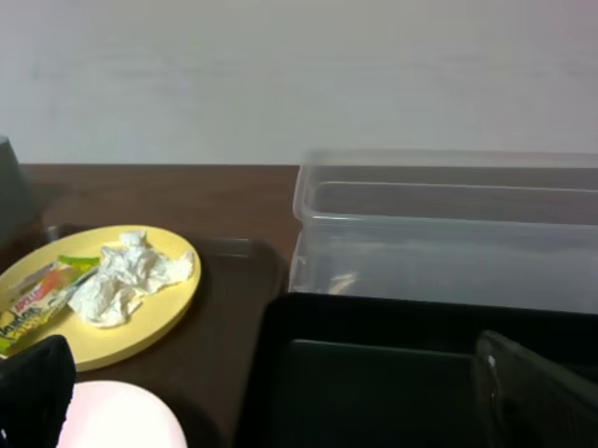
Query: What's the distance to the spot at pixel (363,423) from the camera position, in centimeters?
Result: approximately 25.9 cm
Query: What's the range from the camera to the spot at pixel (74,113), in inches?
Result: approximately 23.2 in
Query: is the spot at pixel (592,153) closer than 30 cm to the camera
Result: no
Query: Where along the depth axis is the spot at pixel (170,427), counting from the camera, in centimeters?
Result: approximately 20.7 cm
